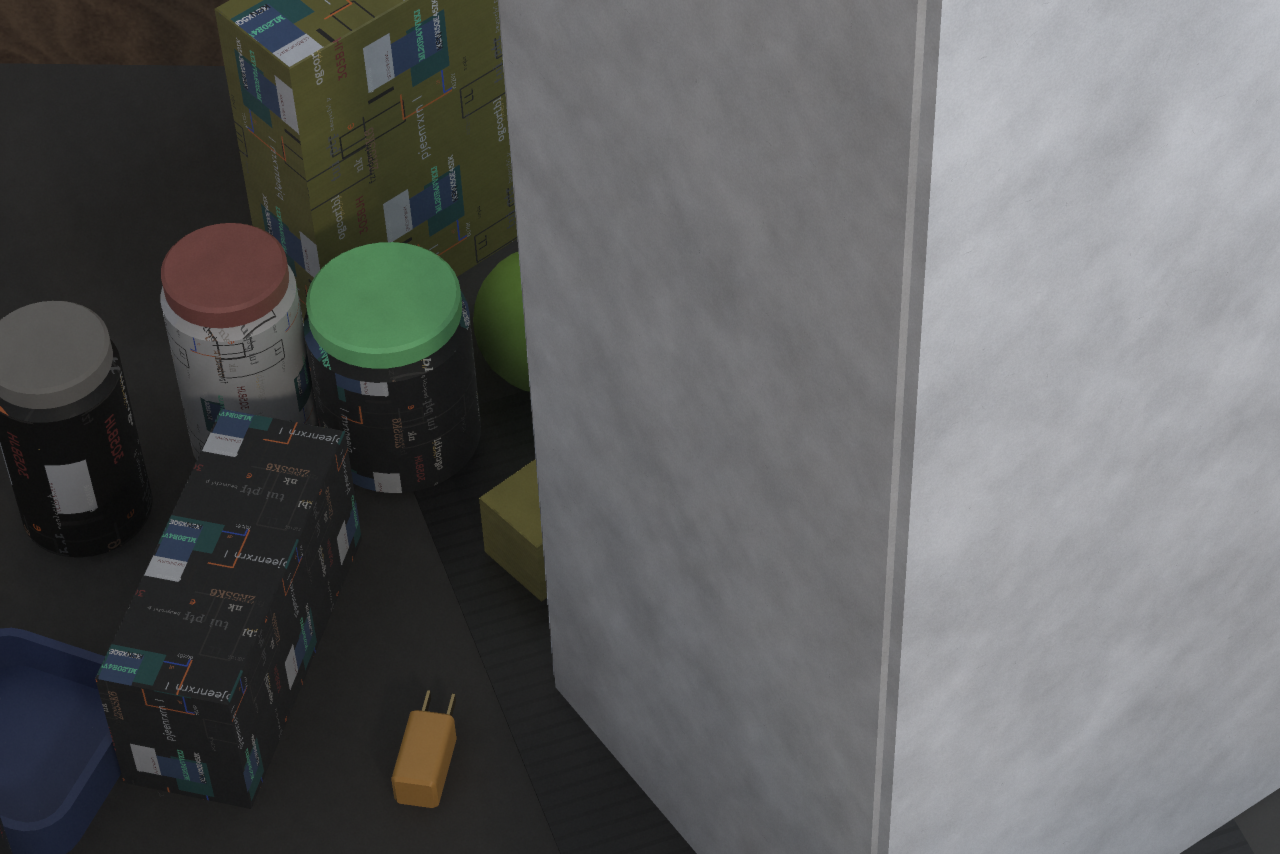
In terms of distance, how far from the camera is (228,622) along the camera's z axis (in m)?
1.43

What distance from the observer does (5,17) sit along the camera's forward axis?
1808 mm

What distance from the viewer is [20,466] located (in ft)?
5.00

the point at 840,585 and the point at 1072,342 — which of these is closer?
the point at 1072,342

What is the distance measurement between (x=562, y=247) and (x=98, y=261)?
56.3 centimetres

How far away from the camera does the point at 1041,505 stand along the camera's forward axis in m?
1.13

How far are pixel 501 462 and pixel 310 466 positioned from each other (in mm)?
145

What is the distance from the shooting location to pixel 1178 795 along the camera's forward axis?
1390 millimetres

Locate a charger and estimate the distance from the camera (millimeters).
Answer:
[424, 756], 1459 millimeters

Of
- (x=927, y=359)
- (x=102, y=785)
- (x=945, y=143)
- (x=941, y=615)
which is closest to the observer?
(x=945, y=143)

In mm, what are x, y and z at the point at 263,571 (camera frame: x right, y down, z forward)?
(-183, 70, 1454)

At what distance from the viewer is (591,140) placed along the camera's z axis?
1.16 meters

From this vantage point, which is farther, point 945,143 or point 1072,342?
point 1072,342

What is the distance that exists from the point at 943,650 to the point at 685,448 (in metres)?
0.14

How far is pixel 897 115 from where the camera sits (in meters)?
0.94

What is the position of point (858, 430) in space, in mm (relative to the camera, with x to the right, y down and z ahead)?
(78, 1, 1074)

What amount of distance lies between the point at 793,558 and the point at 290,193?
0.51 meters

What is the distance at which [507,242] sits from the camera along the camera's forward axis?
1719mm
